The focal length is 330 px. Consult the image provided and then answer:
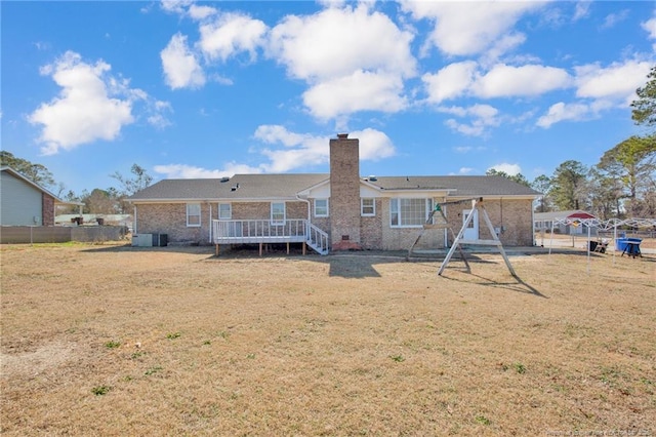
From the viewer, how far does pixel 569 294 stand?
24.9 ft

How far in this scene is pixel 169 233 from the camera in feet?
65.5

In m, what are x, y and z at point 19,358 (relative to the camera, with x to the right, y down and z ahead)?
(-3.94, 1.79, 4.23)

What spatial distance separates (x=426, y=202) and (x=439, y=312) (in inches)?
474

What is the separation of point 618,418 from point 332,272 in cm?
798

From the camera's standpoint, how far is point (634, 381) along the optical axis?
143 inches

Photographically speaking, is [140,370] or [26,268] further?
[26,268]

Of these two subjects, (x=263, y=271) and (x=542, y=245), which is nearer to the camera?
(x=263, y=271)

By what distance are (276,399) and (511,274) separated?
901 centimetres

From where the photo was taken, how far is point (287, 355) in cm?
426

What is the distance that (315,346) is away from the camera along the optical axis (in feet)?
14.9

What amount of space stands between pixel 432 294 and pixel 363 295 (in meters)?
1.56

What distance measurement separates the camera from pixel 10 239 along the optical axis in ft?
73.5

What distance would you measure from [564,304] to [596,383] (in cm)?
372

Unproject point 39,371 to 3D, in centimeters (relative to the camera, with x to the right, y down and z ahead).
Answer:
(-337, 179, 386)

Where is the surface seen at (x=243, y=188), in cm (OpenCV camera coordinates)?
(-540, -193, 2108)

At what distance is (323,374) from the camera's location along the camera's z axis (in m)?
3.73

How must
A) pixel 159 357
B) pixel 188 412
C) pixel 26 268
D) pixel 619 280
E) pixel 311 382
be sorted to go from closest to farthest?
pixel 188 412
pixel 311 382
pixel 159 357
pixel 619 280
pixel 26 268

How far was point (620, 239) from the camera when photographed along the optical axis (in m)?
16.5

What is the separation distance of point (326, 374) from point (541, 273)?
9.46m

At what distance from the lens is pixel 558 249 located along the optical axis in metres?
18.4

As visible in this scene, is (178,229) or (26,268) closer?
(26,268)

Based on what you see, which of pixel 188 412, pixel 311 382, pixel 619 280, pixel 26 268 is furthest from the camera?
pixel 26 268
